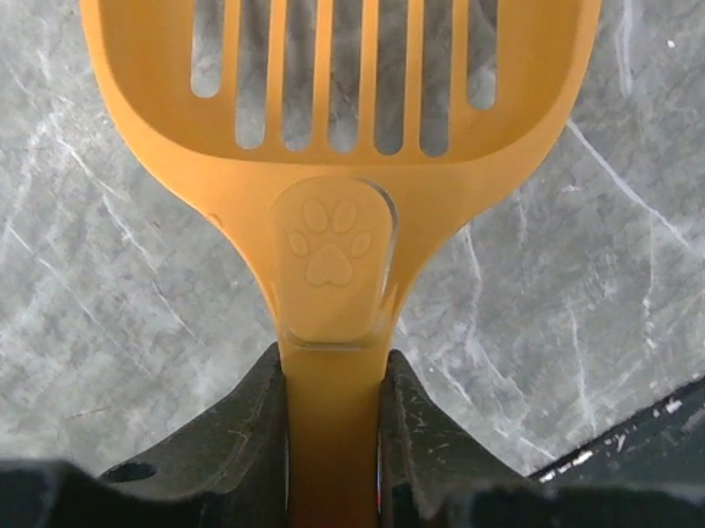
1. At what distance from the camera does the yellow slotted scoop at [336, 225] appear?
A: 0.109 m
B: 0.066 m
A: 0.109 m
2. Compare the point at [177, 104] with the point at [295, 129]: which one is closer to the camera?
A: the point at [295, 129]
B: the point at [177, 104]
B: the point at [177, 104]
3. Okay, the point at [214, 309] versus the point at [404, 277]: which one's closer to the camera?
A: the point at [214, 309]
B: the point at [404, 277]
B: the point at [404, 277]
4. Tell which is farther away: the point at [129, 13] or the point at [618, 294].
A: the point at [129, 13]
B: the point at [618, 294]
B: the point at [618, 294]
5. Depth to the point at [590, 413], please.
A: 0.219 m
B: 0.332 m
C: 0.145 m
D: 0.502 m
A: 0.219 m
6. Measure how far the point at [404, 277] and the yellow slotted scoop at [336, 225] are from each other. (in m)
0.019 m
